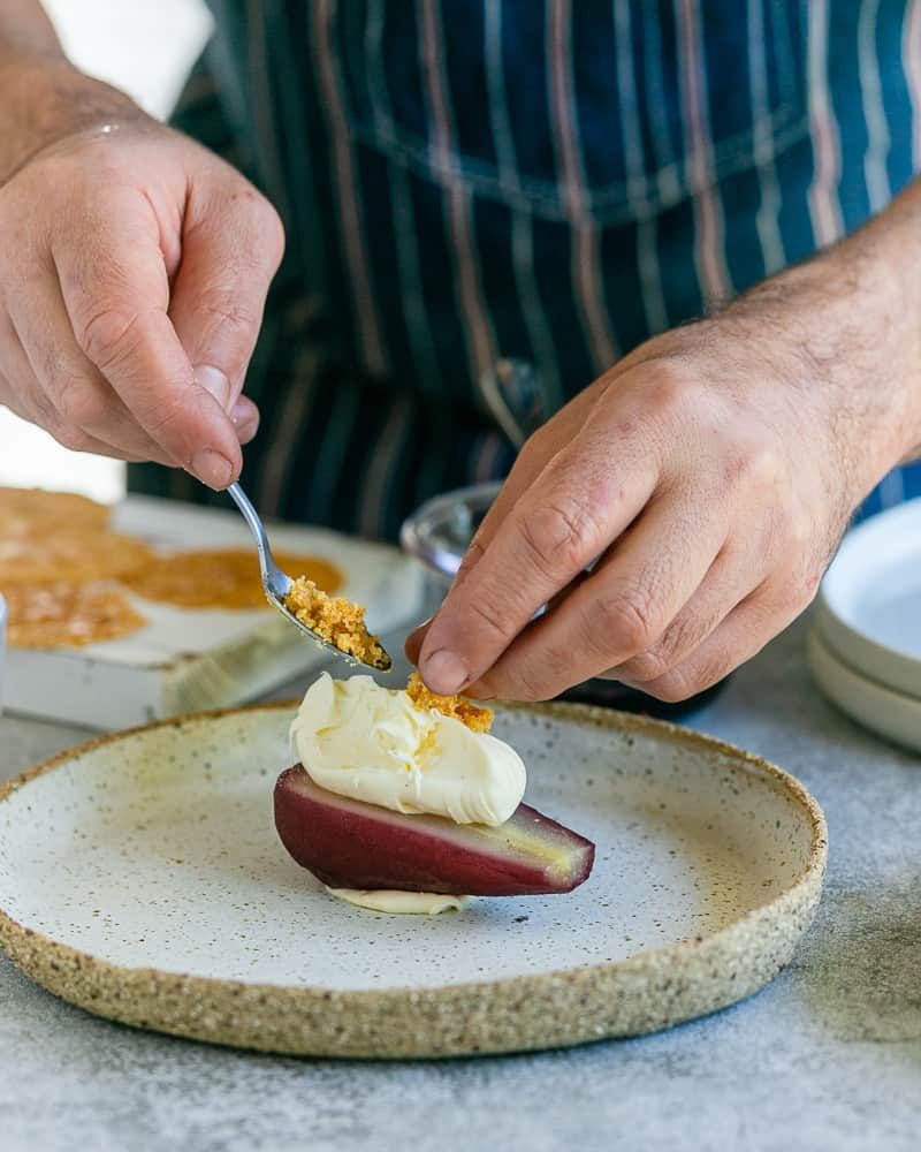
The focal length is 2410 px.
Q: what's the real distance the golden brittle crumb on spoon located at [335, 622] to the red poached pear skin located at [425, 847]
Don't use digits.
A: Three inches
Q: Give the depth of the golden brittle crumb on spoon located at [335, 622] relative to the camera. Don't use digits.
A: Twenty-four inches
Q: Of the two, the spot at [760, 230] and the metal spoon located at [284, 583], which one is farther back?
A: The spot at [760, 230]
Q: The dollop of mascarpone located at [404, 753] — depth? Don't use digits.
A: Twenty-three inches
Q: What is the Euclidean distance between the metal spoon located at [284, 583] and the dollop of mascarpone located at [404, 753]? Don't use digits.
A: Three inches
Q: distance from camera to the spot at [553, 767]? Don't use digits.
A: Twenty-six inches
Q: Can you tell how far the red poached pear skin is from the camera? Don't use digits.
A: Twenty-three inches
